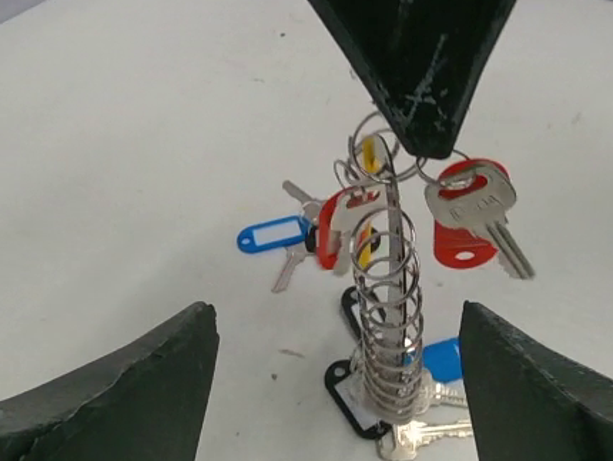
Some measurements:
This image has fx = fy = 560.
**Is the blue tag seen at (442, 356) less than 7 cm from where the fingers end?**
No.

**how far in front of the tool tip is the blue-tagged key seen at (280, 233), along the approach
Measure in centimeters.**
15.8 cm.

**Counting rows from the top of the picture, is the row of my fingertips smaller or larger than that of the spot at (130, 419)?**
Smaller.

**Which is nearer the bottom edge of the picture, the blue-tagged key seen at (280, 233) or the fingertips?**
The fingertips.

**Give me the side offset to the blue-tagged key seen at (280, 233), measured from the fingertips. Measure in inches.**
Left by 1.6 in.

